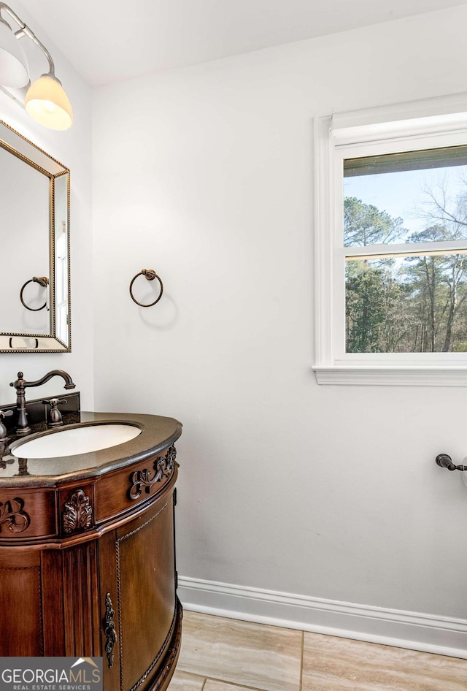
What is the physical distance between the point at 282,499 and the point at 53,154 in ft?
5.86

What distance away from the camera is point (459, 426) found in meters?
1.36

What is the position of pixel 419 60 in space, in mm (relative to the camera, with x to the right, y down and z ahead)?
(729, -1115, 1346)

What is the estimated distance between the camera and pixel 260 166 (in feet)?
4.93

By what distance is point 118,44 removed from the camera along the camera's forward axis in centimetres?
147

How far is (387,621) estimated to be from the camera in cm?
140

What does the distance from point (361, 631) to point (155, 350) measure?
4.89 ft

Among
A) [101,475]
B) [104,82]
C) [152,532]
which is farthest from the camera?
[104,82]

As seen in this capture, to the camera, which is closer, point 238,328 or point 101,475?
point 101,475

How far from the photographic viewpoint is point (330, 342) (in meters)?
1.46

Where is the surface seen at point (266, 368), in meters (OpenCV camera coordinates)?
(0.15, 0.10, 1.51)

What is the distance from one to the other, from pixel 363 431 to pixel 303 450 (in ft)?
0.86

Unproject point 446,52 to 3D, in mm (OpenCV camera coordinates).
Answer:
(820, -1130, 1322)

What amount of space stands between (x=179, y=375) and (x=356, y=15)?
1632 mm

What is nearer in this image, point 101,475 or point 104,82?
point 101,475

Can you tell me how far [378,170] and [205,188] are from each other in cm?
76

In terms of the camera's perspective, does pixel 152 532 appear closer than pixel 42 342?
Yes

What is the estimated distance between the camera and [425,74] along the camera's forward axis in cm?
134

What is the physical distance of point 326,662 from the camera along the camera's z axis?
131 centimetres

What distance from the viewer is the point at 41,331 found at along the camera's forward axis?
1394 millimetres

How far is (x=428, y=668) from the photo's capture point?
1.28 m

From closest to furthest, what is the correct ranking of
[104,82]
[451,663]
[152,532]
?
[152,532]
[451,663]
[104,82]

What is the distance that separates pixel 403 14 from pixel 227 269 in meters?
1.19
